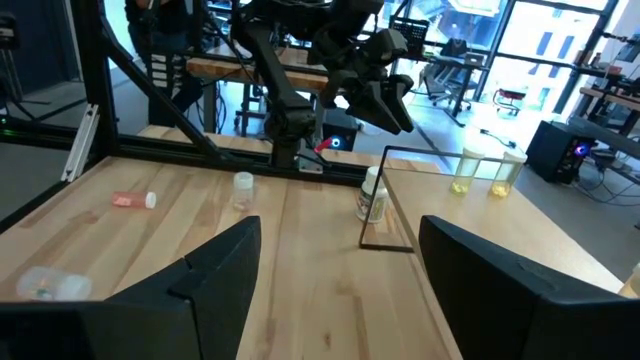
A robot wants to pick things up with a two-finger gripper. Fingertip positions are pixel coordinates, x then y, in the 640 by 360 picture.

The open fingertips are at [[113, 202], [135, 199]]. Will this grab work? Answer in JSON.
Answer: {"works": false, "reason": "finger_hits_object"}

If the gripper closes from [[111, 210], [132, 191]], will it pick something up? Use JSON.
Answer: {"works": true}

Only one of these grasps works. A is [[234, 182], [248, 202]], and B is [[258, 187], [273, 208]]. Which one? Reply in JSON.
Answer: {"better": "A", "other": "slips"}

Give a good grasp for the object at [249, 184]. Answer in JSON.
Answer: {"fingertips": [[229, 194], [256, 189]]}

